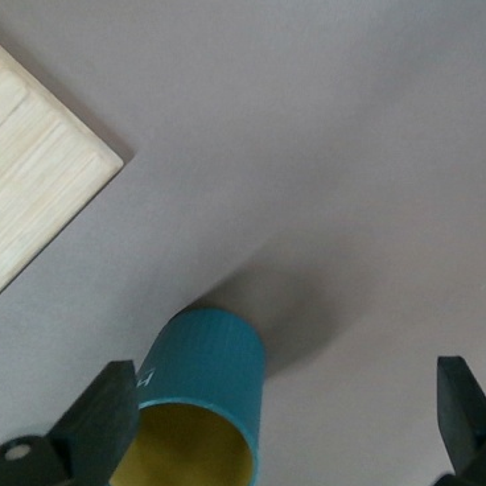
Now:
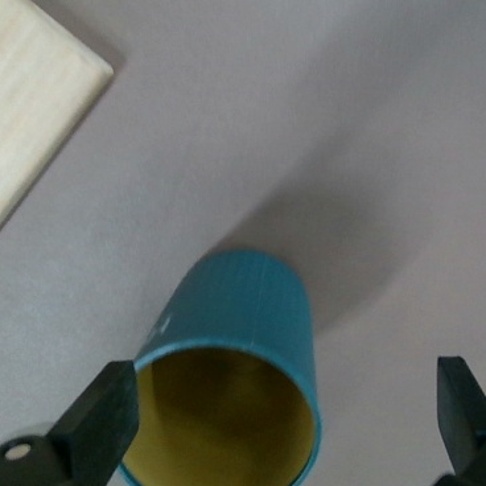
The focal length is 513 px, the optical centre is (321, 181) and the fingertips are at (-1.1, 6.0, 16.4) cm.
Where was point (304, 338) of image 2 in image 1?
[253, 395]
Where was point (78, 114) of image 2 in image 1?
[92, 196]
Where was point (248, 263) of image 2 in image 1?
[217, 323]
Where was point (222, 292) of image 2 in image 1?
[194, 353]
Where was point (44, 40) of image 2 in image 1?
[72, 140]
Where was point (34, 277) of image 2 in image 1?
[42, 316]
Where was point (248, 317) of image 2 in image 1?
[212, 379]
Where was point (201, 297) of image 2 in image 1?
[177, 356]
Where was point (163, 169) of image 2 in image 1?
[155, 240]
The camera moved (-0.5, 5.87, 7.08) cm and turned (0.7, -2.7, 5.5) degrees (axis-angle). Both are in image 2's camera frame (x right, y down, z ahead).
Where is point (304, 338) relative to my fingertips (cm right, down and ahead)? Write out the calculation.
Same point in image 1: (253, 395)
Lens distortion: small
Corrected for the turn = (253, 395) rotated by (-0.7, 2.7, -5.5) degrees = (298, 406)
Disparity in y = 406 - 338 = 68 px
Pixels from centre = 406 - 181 = 225 px
Depth = (focal length · move down - pixels from centre · move ahead) / disparity = (513 · 5.87 - 225 · 7.08) / 68 = (3011.31 - 1593) / 68 = 1418.31 / 68 = 20.9 cm
Right of the camera = (x - centre x) · depth / focal length = (304 - 321) · 20.9 / 513 = -0.7 cm
Down from the camera = (y - centre y) · depth / focal length = (338 - 181) · 20.9 / 513 = 6.4 cm
From the fingertips = (right, down, depth) - fingertips = (-0.7, 6.4, 20.9) - (-1.1, 6.0, 16.4) = (0.4, 0.4, 4.5) cm
Is that point where the fingertips would close? no
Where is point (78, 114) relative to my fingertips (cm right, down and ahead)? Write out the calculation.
Same point in image 1: (92, 196)
Lens distortion: small
Corrected for the turn = (92, 196) rotated by (-0.7, 2.7, -5.5) degrees = (123, 222)
Disparity in y = 222 - 114 = 108 px
Pixels from centre = 222 - 181 = 41 px
Depth = (focal length · move down - pixels from centre · move ahead) / disparity = (513 · 5.87 - 41 · 7.08) / 108 = (3011.31 - 290.28) / 108 = 2721.03 / 108 = 25.2 cm
Right of the camera = (x - centre x) · depth / focal length = (78 - 321) · 25.2 / 513 = -11.9 cm
Down from the camera = (y - centre y) · depth / focal length = (114 - 181) · 25.2 / 513 = -3.3 cm
From the fingertips = (right, down, depth) - fingertips = (-11.9, -3.3, 25.2) - (-1.1, 6.0, 16.4) = (-10.8, -9.3, 8.8) cm
Is that point where the fingertips would close? no
